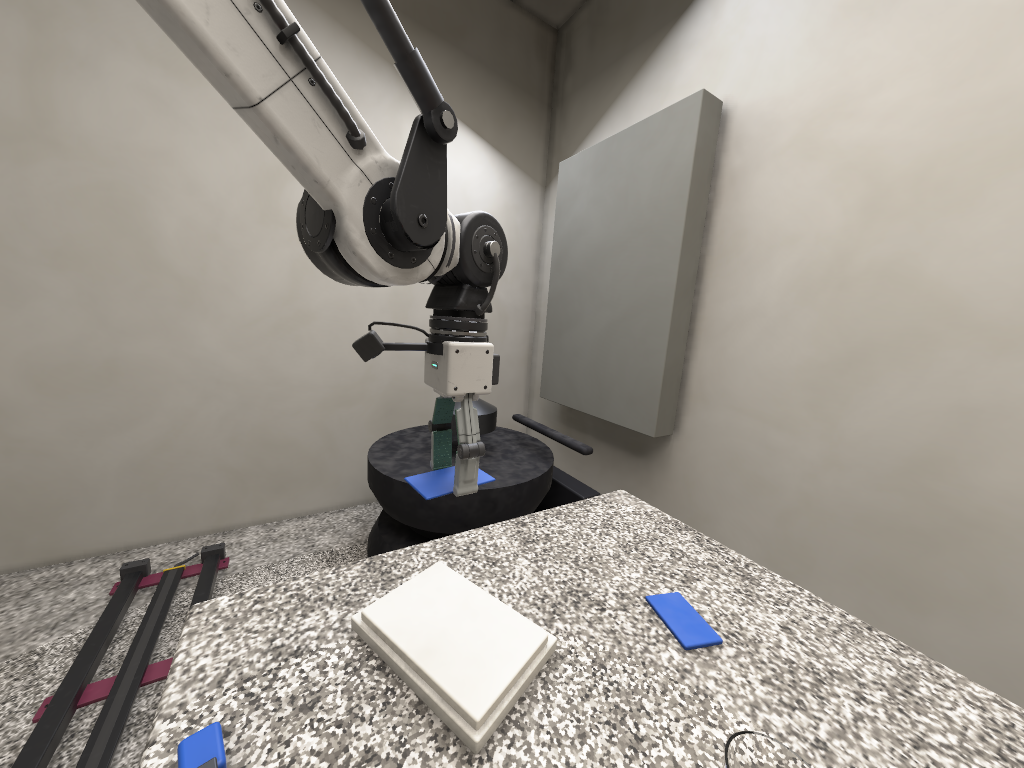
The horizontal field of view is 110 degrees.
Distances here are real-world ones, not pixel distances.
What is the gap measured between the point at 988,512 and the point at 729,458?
56.0cm

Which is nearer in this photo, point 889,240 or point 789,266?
point 889,240

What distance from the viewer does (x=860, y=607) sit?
1001mm

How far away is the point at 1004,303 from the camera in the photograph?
0.79m

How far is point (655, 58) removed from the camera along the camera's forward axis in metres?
1.49

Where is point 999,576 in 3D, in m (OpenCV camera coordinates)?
(1.080, 0.427, 0.802)

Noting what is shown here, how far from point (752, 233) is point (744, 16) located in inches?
28.38

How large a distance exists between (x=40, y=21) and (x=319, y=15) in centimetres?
84.0

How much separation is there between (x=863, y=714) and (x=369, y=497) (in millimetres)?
1913

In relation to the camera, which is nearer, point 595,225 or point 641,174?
point 641,174

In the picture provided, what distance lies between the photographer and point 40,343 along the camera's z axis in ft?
4.03

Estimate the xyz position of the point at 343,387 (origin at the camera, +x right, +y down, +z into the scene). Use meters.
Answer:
(-0.816, 0.017, 1.752)

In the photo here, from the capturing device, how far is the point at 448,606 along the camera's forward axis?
47.3cm

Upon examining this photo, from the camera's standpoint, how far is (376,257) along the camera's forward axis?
0.896ft

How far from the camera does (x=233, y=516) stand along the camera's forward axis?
1.61m

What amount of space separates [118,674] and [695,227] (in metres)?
2.16

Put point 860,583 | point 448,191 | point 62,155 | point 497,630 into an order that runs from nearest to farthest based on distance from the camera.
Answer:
point 497,630 → point 860,583 → point 62,155 → point 448,191

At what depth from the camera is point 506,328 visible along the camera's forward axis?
2.17 meters

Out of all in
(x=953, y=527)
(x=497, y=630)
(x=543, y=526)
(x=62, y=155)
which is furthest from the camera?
(x=62, y=155)

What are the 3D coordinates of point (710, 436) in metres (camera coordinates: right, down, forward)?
(0.736, 0.195, 1.343)

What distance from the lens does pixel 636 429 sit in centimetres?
145.6

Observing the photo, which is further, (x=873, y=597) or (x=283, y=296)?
(x=283, y=296)

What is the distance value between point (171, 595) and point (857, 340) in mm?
2247
